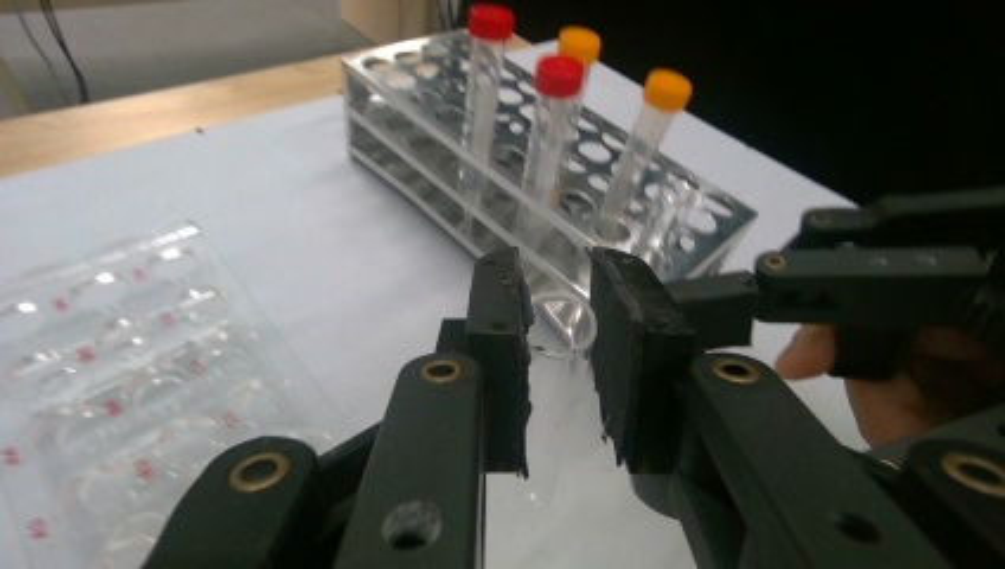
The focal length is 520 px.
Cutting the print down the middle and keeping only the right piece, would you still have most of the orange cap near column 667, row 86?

yes

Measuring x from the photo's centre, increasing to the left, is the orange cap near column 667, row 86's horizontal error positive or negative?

negative

